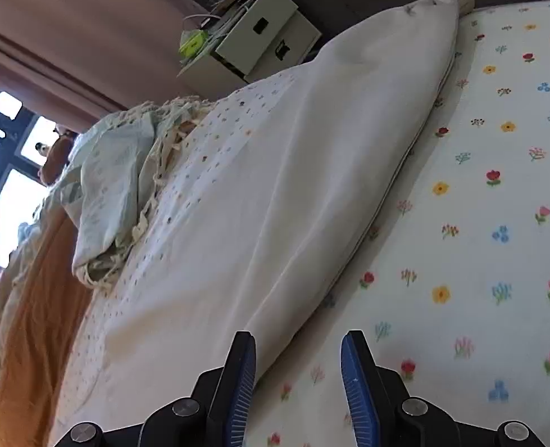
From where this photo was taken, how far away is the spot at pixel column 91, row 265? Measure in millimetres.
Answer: 496 mm
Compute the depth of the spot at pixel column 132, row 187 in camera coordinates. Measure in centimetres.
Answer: 52.3 cm
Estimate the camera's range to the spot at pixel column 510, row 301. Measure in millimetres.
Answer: 94 mm
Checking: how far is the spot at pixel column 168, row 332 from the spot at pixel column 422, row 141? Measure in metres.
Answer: 0.240 m
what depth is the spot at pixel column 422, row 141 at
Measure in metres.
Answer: 0.160 m
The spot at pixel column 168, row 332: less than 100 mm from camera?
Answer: Nope
